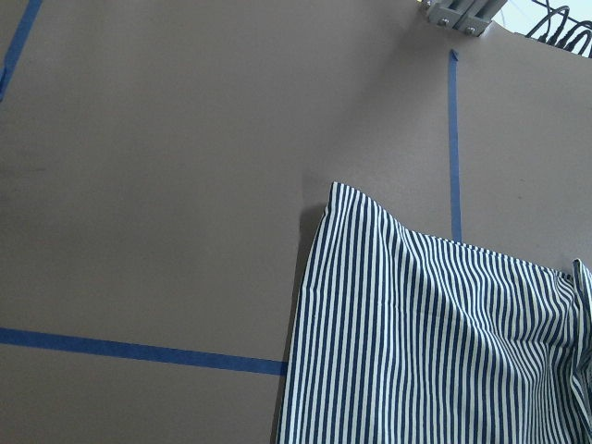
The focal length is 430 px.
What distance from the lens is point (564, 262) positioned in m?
0.420

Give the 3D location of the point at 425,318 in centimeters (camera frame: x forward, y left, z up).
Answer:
(35.7, -10.7, -7.8)

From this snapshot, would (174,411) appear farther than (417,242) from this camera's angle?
No

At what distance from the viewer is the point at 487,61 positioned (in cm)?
47.6

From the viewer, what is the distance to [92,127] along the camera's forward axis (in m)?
0.343

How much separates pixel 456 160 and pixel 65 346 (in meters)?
0.370

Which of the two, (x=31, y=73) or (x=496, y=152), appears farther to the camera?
(x=496, y=152)

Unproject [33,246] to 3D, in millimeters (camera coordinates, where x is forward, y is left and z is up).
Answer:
(305, 186, -16)

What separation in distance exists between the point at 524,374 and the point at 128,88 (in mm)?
407

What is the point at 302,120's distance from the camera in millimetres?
394

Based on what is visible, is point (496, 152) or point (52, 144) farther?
point (496, 152)

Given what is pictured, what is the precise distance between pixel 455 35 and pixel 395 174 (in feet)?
0.650

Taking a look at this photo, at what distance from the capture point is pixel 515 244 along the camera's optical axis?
410 millimetres

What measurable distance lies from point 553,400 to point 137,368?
1.133 feet

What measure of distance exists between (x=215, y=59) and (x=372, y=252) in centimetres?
22.3

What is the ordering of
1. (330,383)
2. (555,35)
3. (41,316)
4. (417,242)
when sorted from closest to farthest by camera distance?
(41,316) → (330,383) → (417,242) → (555,35)

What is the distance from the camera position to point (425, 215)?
39.5cm

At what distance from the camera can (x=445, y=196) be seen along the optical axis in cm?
40.7

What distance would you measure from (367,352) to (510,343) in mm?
137

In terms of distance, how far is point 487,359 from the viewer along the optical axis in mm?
348

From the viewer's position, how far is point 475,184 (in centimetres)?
42.0

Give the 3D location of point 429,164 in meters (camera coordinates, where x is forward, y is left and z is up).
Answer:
(0.414, -0.128, 0.058)

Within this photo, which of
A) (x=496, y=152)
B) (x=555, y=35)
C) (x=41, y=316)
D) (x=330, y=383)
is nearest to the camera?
(x=41, y=316)
